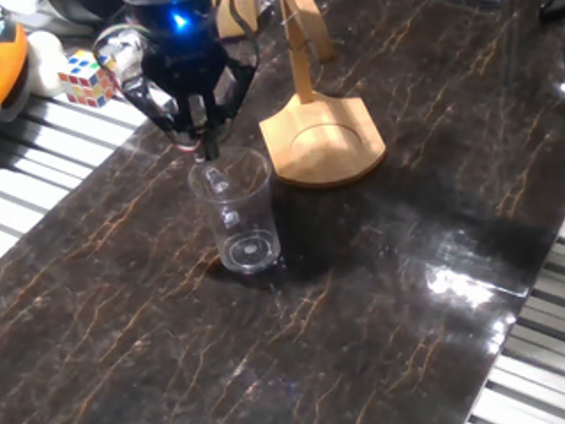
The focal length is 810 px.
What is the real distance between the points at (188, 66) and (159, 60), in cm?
2.7
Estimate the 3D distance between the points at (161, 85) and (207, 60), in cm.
5.1
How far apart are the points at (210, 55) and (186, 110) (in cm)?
6.0
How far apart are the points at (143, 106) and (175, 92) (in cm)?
3.4
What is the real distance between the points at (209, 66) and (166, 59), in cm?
4.1
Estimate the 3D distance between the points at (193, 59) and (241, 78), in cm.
5.0
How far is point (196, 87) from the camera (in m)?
0.80
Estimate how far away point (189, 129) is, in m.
0.82
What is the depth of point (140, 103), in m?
0.79
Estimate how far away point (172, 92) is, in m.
0.80
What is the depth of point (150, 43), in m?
0.76
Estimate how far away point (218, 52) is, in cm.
79.2
